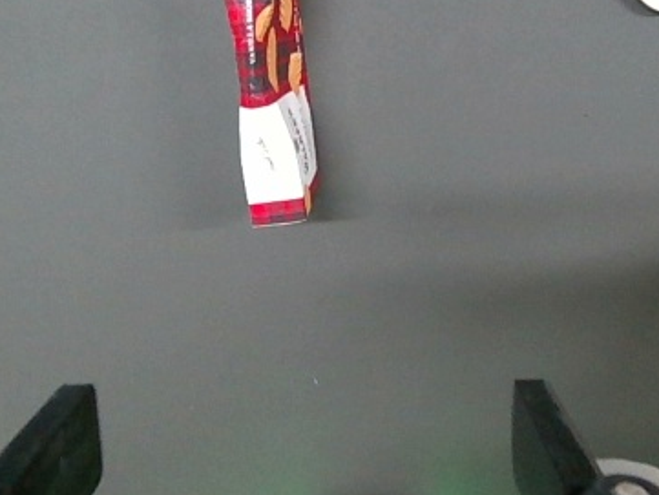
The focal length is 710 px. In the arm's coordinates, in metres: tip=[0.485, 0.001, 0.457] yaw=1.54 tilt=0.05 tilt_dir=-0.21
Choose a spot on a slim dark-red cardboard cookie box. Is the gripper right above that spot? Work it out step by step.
Slim dark-red cardboard cookie box: at (271, 77)
Going straight down, the gripper lands at: (338, 109)
Error right in the picture ~ -0.047 m
Error up in the picture ~ 0.036 m
Picture right, in the arm's axes = (cos(yaw), sin(yaw)) = (cos(1.54), sin(1.54)) = (0.031, 1.000)
Picture up, in the arm's axes = (-sin(yaw), cos(yaw)) = (-1.000, 0.031)
Move = error right * picture right + error up * picture up = -0.047 * (0.031, 1.000) + 0.036 * (-1.000, 0.031) = (-0.037, -0.046) m
Target = tip + move = (0.485, 0.001) + (-0.037, -0.046) = (0.448, -0.045) m
Distance to move = sqrt((-0.037)**2 + (-0.046)**2) = 0.059 m
Lined up (within 0.02 m)? 0.059 >= 0.02, so no
